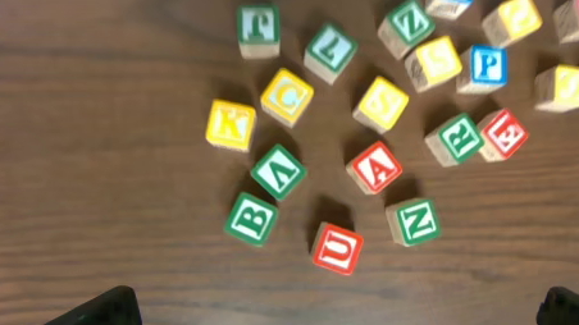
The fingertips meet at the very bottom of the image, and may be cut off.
Which direction along each gripper axis, and how far, to get the fingertips on the cube at column 405, row 28?
1: left: 5 cm, then up: 2 cm, then forward: 27 cm
2: left: 5 cm, then down: 2 cm, then forward: 27 cm
3: right: 5 cm, then up: 2 cm, then forward: 27 cm
4: right: 5 cm, then down: 2 cm, then forward: 27 cm
-> 3: right: 5 cm, then up: 2 cm, then forward: 27 cm
Give me the side offset to the green block at column 277, row 172, measured from the fingertips.
1: right: 4 cm
2: left: 4 cm
-> 2: left: 4 cm
What is the forward (approach-axis) distance from the jaw tips to the green block at column 277, row 172?
1: 12 cm
2: 20 cm
-> 2: 20 cm
